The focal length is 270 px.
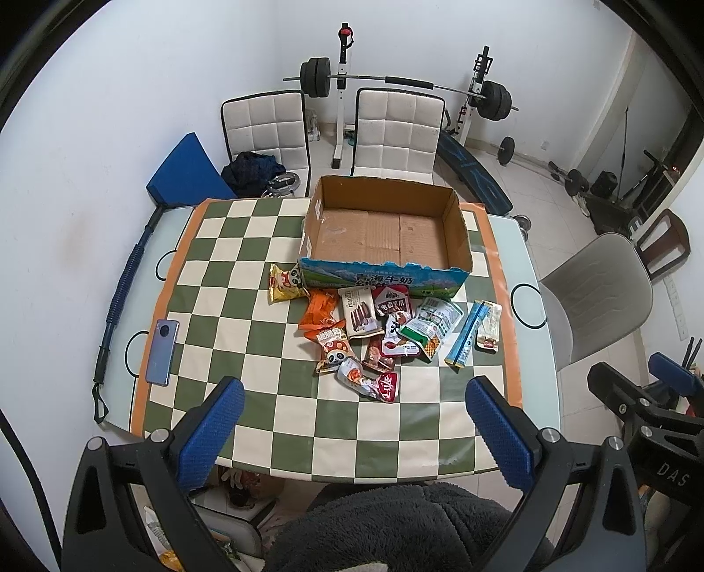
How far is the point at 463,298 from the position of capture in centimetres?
57.9

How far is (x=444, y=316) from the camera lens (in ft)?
1.78

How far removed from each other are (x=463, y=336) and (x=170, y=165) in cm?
98.7

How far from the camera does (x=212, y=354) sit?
50.3 cm

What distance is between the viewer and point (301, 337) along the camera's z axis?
1.737 ft

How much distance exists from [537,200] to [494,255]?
1873 mm

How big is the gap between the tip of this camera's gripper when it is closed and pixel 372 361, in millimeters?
378

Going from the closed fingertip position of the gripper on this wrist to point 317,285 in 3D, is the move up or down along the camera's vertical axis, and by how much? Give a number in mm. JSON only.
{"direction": "up", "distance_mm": 62}

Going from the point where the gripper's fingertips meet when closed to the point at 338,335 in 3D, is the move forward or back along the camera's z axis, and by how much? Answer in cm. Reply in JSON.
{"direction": "forward", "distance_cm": 36.3}

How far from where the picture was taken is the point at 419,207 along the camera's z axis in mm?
647

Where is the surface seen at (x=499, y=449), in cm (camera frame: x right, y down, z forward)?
(5.4, 5.7, 7.9)

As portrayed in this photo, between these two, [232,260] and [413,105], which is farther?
[413,105]

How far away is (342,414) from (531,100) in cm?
271.8

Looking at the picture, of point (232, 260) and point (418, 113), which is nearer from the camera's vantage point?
point (232, 260)

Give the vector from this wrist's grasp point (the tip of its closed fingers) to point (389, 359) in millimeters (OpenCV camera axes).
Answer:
(67, 80, 368)

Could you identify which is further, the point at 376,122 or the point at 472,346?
the point at 376,122

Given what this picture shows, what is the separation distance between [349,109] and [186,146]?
1616 millimetres

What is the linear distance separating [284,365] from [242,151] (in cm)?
110.5

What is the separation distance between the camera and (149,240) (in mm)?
642

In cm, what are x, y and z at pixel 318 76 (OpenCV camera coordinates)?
(-22.7, -141.9, 128.3)

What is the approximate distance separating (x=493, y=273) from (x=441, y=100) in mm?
842

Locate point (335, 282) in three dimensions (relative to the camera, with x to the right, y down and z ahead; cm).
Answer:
(-3.7, -3.2, 53.9)

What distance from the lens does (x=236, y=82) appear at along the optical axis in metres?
0.94

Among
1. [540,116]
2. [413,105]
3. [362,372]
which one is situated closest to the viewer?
[362,372]

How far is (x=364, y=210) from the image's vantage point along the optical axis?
0.67 metres

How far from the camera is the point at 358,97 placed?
915mm

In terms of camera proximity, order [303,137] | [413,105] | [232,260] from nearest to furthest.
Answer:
[232,260] < [413,105] < [303,137]
